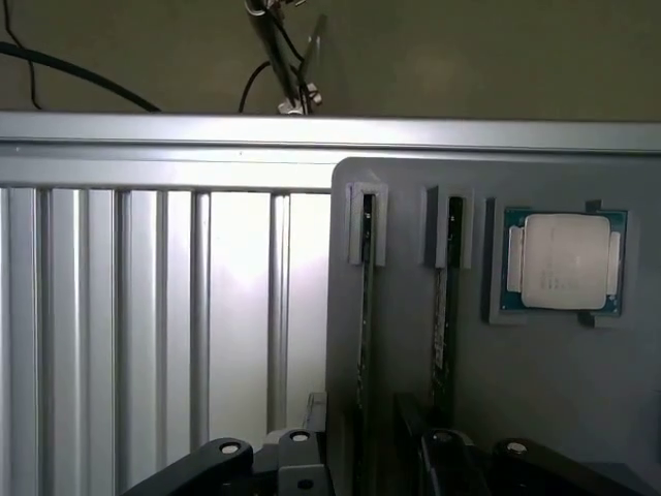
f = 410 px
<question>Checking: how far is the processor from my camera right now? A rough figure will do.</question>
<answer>About 18 cm</answer>
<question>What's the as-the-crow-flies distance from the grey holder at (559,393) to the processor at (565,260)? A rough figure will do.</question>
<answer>About 7 cm</answer>
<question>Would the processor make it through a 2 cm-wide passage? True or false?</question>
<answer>False</answer>
